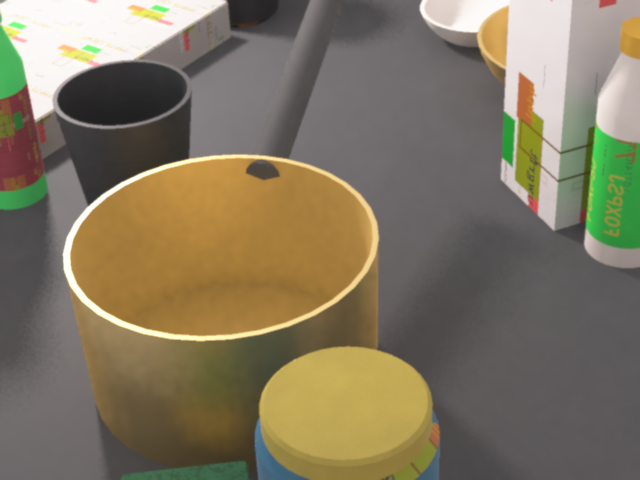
Question: Checking: how far is the pot at (221,280) from the cup at (118,105)? Roughly is fine. Reply in plain English.
Answer: My estimate is 0.15 m.

Question: Is the cup at (118,105) less than 2.1 m out from the lens?
Answer: yes

Question: I'd like the distance from the camera to the bowl at (459,18). Roughly is fine. Reply in plain English.
Answer: 1.10 m from the camera.

Question: How far off is the pot at (221,280) from whoever took this picture? Roughly is fine. Reply in plain English.
Answer: I'd say 0.82 m.

Question: I'd like to know the distance between the spot at pixel (56,134) and the bowl at (459,18). Roughly is fine. Reply in plain English.
Answer: Around 0.36 m, point to point.

Question: What depth does the camera see the spot at pixel (160,299) at? Roughly is fine. Reply in plain English.
Answer: Approximately 0.80 m.

Question: Find out if the spot at pixel (445,11) is farther than 3 m from the camera
Answer: no

Question: Is the spot at pixel (34,8) more distant from the camera than 0.5 m?
Answer: yes

